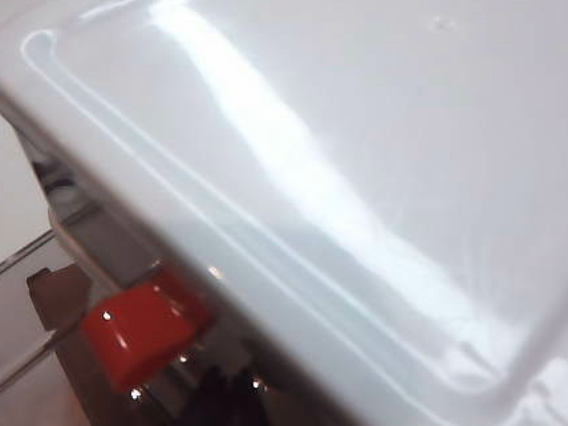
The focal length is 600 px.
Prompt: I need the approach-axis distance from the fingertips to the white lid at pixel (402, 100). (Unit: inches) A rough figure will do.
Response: Approx. 2 in.

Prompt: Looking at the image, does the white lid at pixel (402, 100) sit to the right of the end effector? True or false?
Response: true

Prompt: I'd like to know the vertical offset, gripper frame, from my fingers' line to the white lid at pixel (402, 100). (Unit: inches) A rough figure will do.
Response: About 1 in up.

